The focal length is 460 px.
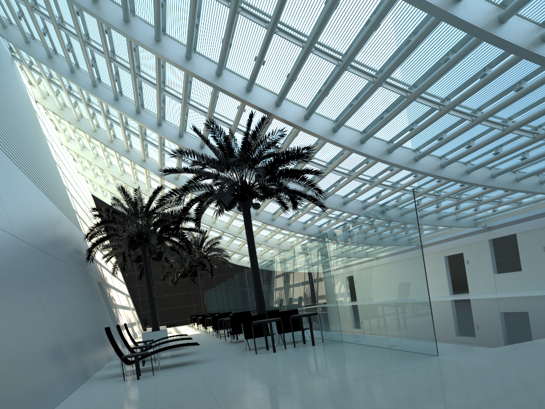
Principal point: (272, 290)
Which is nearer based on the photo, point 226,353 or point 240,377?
point 240,377

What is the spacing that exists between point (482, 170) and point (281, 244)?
60.3 feet

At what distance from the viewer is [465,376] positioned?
18.2ft

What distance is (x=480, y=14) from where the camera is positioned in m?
8.44

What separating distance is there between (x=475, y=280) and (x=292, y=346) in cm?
1630

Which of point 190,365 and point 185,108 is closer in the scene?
point 190,365

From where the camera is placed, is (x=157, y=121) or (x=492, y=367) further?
(x=157, y=121)

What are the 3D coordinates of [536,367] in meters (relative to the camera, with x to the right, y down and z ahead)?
(3.11, 0.91, 5.48)

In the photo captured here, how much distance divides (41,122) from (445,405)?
23.9m

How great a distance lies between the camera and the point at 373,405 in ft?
15.8

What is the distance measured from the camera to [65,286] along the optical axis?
12475 millimetres

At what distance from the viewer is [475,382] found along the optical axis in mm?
5186

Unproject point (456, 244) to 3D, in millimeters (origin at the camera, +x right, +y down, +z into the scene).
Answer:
(10008, -2513, 25254)

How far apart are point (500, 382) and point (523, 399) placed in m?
0.77

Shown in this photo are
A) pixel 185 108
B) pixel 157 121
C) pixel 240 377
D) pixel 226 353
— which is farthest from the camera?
pixel 157 121

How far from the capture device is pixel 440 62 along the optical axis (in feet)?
34.7

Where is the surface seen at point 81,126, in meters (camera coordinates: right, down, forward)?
(-9.99, -8.58, 24.22)

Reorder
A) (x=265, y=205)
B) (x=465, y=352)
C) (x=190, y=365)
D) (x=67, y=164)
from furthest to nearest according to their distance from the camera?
1. (x=67, y=164)
2. (x=265, y=205)
3. (x=190, y=365)
4. (x=465, y=352)

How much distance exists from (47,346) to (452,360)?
6.95 meters

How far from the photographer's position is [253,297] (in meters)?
19.3

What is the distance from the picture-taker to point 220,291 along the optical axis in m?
30.3

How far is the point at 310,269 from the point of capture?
12.7m

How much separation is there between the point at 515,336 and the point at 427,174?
8.22 metres
